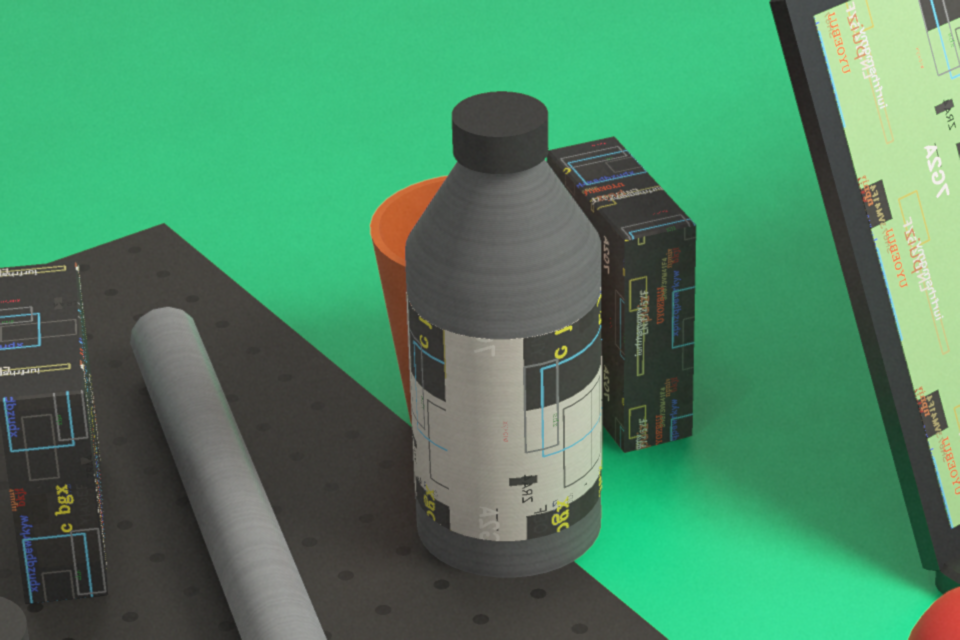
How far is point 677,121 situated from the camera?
1214mm

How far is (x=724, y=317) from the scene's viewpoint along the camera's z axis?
3.551 ft

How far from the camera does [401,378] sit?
1.02 meters

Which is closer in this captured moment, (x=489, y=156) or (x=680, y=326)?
(x=489, y=156)

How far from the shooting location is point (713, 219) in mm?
1144

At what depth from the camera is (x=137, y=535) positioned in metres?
0.97

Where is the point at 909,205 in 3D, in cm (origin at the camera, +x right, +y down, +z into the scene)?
(13.7, -3.7, 91.9)

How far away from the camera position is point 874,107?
0.91 m

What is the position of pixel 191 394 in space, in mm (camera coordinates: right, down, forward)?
(-100, 26, 997)

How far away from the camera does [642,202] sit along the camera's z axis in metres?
0.98

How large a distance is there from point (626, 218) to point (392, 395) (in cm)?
12.4

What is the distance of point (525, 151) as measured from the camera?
88.2cm

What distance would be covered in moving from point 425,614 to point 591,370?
3.77 inches

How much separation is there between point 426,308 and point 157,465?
14.9 centimetres

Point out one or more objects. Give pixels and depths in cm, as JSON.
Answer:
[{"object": "box", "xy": [51, 433], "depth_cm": 90.6}]

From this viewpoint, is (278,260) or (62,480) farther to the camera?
(278,260)

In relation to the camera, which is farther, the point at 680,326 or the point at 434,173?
the point at 434,173

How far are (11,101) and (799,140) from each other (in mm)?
339
